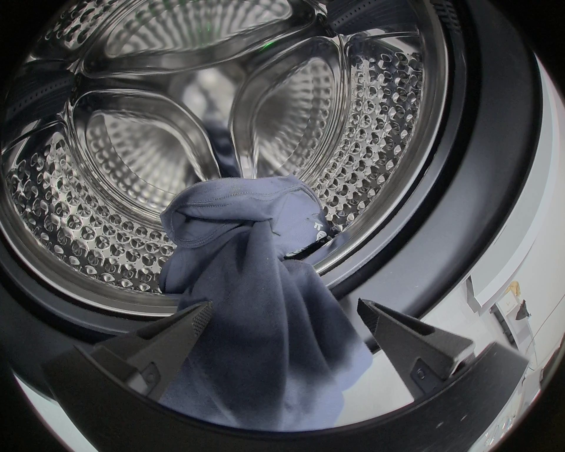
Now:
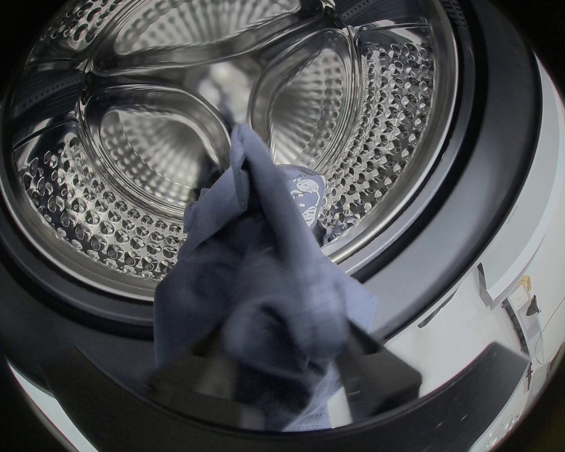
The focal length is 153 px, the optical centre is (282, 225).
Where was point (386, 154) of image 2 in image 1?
[370, 166]
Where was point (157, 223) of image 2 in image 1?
[139, 229]
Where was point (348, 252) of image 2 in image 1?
[320, 269]
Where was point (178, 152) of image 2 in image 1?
[163, 156]
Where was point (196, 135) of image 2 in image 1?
[179, 143]
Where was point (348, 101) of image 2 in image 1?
[336, 111]
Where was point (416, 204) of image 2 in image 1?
[393, 222]
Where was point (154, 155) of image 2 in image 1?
[140, 158]
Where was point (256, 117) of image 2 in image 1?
[238, 125]
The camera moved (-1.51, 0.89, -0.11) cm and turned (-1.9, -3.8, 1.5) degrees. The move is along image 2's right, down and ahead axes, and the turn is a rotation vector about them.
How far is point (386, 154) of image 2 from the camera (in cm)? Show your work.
Same point in image 1: (370, 166)
Lens distortion: too large to triangulate
Depth ≈ 20.9 cm
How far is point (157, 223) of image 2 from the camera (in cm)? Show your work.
Same point in image 1: (139, 229)
Lens distortion: too large to triangulate
Depth ≈ 22.4 cm
